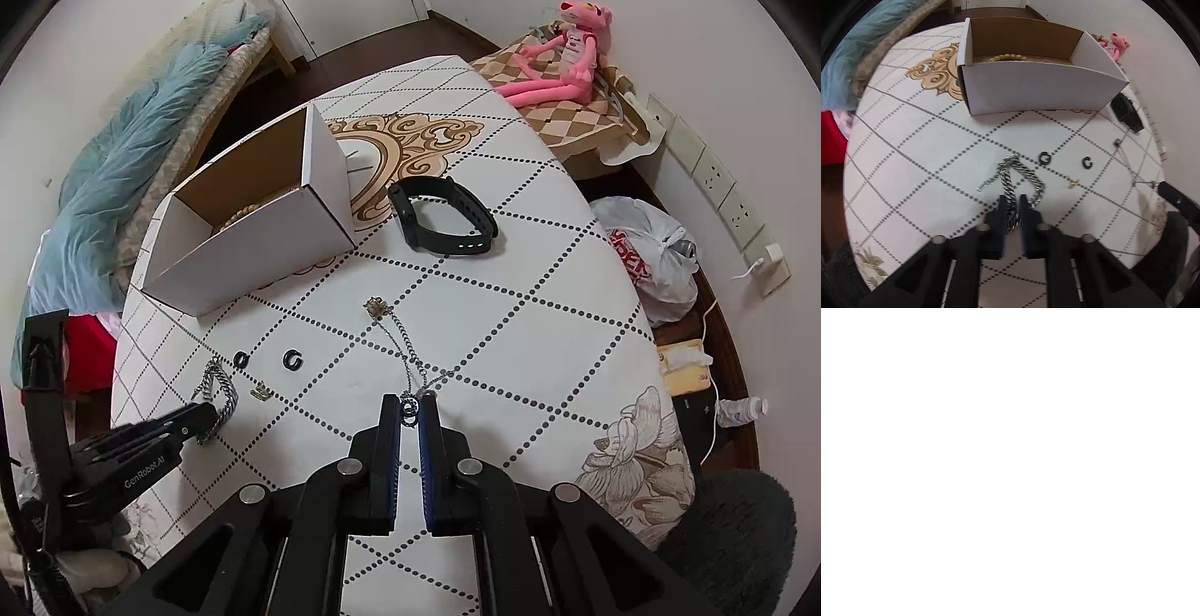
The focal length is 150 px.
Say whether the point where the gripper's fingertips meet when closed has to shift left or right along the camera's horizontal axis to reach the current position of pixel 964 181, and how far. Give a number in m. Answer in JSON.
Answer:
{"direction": "left", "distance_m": 0.045}

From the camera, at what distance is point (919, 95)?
151 millimetres

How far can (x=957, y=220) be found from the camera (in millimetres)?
121

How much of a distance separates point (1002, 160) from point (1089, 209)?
4.30 inches

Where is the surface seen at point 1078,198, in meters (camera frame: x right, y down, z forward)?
(0.071, 0.040, 0.140)

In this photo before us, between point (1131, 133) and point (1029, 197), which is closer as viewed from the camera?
point (1029, 197)

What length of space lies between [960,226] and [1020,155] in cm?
9.1

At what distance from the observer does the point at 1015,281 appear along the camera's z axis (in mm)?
110

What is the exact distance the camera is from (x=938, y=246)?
6.1 centimetres

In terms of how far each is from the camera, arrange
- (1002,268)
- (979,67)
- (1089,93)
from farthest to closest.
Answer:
(1089,93)
(1002,268)
(979,67)

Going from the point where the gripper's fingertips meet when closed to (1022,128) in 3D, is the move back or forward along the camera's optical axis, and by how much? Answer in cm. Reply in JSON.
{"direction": "forward", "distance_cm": 2.3}

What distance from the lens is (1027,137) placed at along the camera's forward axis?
0.497 feet

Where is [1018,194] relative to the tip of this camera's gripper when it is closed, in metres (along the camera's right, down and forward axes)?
(0.007, -0.003, 0.004)

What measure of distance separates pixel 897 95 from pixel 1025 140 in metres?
0.195

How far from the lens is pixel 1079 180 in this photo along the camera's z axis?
146 millimetres

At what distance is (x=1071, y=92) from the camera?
134 mm

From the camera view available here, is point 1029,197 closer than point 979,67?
No

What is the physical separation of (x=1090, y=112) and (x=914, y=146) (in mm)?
228

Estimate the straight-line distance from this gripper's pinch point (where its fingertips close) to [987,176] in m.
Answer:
0.030

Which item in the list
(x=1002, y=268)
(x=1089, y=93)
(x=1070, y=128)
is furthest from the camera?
(x=1070, y=128)

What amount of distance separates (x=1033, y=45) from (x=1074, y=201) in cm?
22.7

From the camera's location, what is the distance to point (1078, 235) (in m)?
0.130

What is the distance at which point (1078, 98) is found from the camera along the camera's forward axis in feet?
0.475

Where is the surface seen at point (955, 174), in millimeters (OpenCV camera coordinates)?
(-54, 13, 132)

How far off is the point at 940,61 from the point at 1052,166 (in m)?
0.230

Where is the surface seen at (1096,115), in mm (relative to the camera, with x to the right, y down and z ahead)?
(123, -66, 176)

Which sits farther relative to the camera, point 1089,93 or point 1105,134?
point 1105,134
